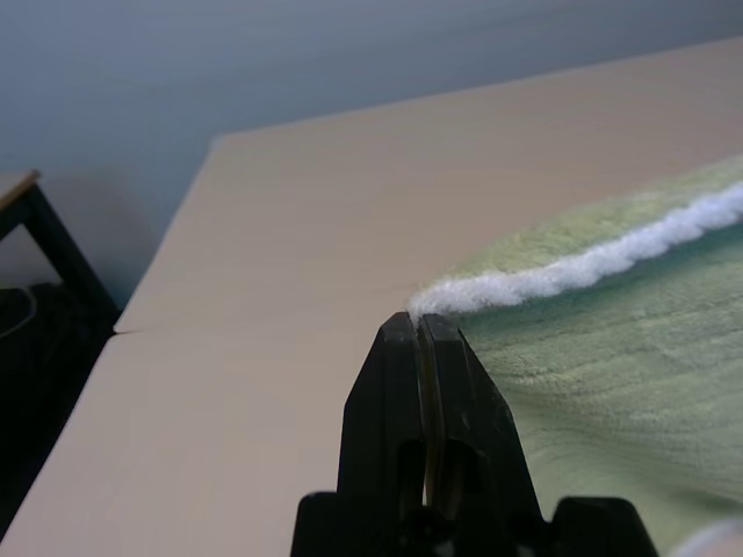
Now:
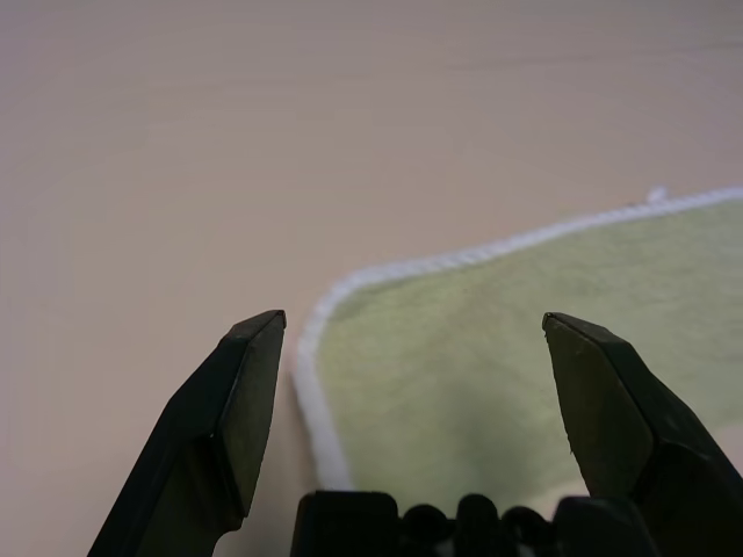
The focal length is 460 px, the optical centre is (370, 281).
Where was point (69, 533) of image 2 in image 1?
out of view
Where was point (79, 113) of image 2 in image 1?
[318, 319]
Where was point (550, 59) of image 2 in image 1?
out of view
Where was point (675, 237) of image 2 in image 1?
out of view
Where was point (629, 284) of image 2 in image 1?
out of view
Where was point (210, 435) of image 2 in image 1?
on the gripper
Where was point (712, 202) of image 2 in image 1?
out of view
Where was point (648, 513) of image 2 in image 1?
on the gripper
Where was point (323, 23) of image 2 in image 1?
[514, 203]
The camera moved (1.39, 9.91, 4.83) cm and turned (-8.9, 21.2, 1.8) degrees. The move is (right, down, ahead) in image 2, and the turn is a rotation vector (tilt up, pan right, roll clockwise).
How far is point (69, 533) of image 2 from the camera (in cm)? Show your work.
In image 1: out of view, so can't triangulate
Depth by eye ≈ 15.3 cm
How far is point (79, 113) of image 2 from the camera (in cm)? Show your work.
In image 1: (318, 319)
Lens distortion: small
With the camera's turn undone = (318, 319) rotated by (8.9, -21.2, -1.8) degrees = (129, 252)
Shift in y = 252 − 113 = 139 px
Pixels from centre = 252 − 281 = -29 px
Depth = (focal length × move down − pixels from centre × move ahead) / shift = (460 × 9.91 − (-29) × 4.83) / 139 = (4558.6 − (-140.07)) / 139 = 4698.67 / 139 = 33.8 cm
